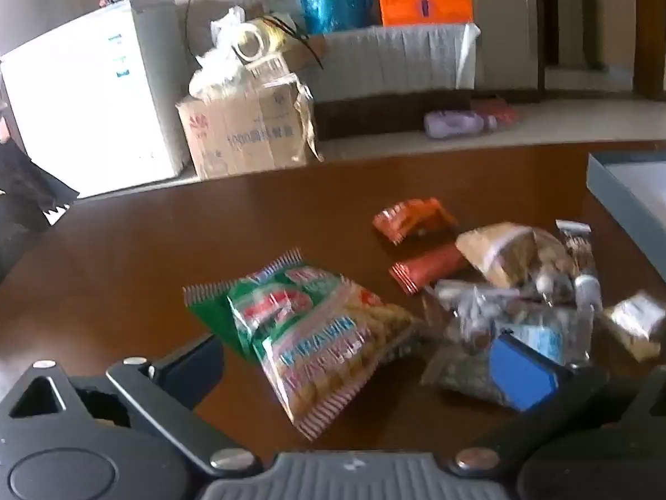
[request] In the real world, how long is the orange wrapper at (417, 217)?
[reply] ~6.7 cm
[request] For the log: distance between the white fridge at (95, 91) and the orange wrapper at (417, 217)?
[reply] ~177.8 cm
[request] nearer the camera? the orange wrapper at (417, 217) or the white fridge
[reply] the orange wrapper
